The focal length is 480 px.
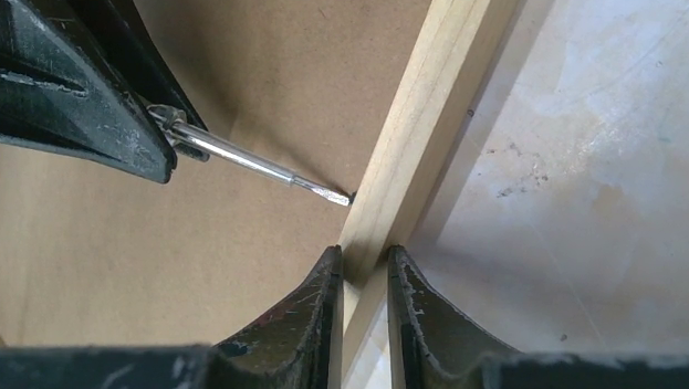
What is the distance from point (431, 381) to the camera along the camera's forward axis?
0.051 meters

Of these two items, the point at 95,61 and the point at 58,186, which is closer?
the point at 95,61

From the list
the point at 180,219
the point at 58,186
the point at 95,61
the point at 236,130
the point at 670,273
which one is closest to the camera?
the point at 670,273

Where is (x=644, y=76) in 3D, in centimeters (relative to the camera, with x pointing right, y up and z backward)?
(6.9, 2.7, -10.3)

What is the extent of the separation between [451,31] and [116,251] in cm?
22.1

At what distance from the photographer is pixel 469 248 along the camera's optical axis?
0.452 feet

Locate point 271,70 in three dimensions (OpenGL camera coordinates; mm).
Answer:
(-25, 44, -171)

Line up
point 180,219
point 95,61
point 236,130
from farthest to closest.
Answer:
point 180,219, point 236,130, point 95,61

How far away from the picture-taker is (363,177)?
151 mm

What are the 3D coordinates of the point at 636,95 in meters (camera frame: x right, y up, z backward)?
(0.068, 0.023, -0.105)

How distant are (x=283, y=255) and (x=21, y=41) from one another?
0.357ft

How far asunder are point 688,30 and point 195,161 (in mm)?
178

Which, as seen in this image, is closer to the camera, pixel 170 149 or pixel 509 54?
pixel 509 54

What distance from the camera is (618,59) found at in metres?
0.106

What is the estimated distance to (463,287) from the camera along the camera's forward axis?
5.54 inches

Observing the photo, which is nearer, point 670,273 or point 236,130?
point 670,273

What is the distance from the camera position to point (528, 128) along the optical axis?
122mm

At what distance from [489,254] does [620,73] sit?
0.058 metres

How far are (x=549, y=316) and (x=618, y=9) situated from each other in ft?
0.259

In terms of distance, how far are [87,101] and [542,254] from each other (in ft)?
0.485

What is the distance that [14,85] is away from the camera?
16.6 centimetres

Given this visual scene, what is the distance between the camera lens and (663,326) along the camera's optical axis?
10.7cm

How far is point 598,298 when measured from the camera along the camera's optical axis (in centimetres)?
11.6
